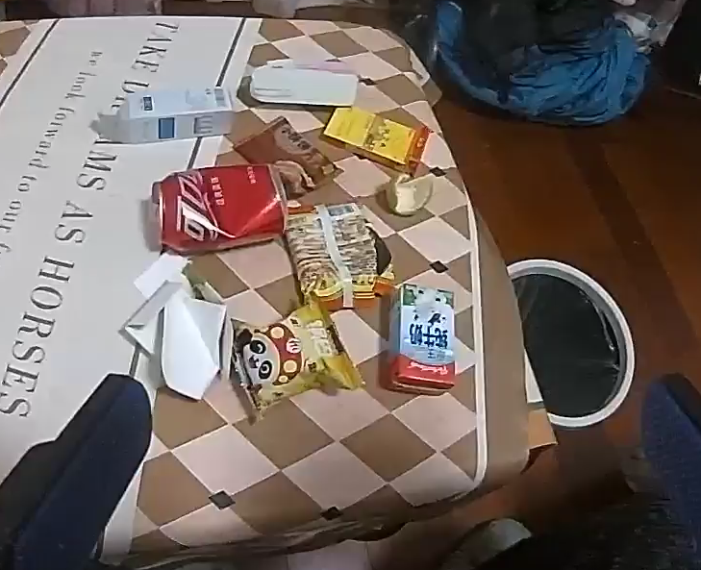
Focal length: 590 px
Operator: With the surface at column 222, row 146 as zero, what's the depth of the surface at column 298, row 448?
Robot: -4.8 inches.
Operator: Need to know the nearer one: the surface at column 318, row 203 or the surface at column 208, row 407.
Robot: The surface at column 208, row 407.
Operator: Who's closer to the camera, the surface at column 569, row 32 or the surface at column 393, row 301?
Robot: The surface at column 393, row 301 is in front.
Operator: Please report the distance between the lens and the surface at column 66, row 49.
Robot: That's 22.2 inches.
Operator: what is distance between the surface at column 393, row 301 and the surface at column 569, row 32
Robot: That's roughly 38.5 inches.
